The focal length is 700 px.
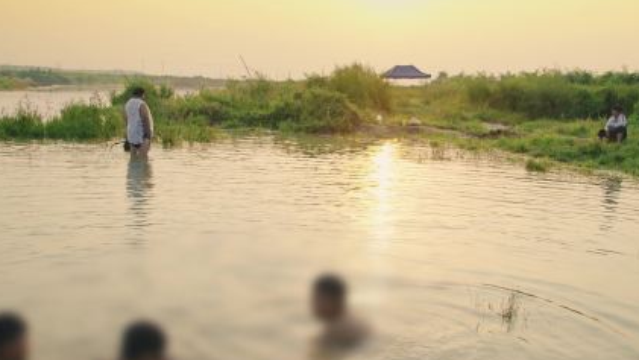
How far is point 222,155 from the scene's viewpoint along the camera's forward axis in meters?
18.3

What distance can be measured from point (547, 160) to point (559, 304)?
13.3 m

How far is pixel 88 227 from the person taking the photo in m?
9.62

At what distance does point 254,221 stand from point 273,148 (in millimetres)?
10662

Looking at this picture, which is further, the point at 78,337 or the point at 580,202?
the point at 580,202

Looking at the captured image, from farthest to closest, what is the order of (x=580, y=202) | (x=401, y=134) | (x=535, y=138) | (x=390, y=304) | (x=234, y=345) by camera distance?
1. (x=401, y=134)
2. (x=535, y=138)
3. (x=580, y=202)
4. (x=390, y=304)
5. (x=234, y=345)

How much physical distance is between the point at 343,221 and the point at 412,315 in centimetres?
417

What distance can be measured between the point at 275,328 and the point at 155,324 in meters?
1.01

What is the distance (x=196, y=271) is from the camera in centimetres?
768

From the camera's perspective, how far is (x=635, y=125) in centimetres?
2652

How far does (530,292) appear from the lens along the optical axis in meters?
7.28

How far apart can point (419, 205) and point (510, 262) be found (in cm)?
364

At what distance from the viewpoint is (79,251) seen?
27.6 ft

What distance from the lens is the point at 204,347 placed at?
562 cm

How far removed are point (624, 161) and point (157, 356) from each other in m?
16.9

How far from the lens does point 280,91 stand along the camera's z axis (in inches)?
1243

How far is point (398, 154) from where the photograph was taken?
2045 cm

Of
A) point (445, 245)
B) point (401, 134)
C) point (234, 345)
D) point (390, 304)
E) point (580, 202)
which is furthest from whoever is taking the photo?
point (401, 134)

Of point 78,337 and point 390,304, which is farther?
point 390,304

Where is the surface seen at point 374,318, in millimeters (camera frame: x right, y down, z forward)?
(506, 1276, 6401)

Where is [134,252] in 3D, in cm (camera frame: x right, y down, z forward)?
(-218, 86, 838)

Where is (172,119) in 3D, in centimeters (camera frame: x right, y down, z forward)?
(-569, -235, 2748)

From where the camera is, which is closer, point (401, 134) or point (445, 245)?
point (445, 245)
